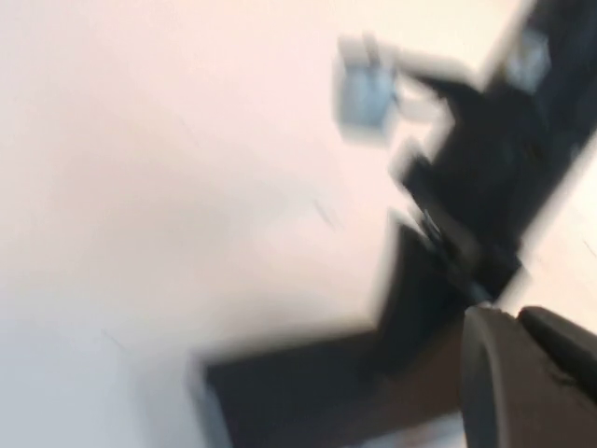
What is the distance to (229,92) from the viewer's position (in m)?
0.53

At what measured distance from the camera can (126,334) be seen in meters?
0.36

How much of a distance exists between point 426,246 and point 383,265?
171 millimetres

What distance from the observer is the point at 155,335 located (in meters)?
0.36

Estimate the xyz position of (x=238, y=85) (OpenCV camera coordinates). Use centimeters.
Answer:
(-5.4, -14.0, 54.2)

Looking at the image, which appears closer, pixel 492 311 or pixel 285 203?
pixel 492 311

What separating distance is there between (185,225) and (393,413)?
20.8 centimetres

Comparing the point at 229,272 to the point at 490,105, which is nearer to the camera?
the point at 490,105

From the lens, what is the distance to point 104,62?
52.3 centimetres

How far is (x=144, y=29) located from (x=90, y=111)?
0.449 feet

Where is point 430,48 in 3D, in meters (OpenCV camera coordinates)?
(0.141, -0.191, 0.591)

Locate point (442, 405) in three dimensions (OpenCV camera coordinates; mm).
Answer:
(82, 96, 314)

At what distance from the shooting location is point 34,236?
15.48 inches

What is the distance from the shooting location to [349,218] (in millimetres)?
457

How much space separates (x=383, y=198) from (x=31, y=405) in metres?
0.30

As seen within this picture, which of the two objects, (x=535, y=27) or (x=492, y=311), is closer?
(x=492, y=311)

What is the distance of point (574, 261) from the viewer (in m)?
0.47

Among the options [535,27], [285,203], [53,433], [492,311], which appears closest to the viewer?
[492,311]

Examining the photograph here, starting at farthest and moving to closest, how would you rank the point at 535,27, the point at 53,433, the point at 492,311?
the point at 53,433 → the point at 535,27 → the point at 492,311

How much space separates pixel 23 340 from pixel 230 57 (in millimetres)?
343

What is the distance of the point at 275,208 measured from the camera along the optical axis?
450mm

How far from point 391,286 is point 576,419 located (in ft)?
0.71

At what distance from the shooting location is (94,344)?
1.155 ft
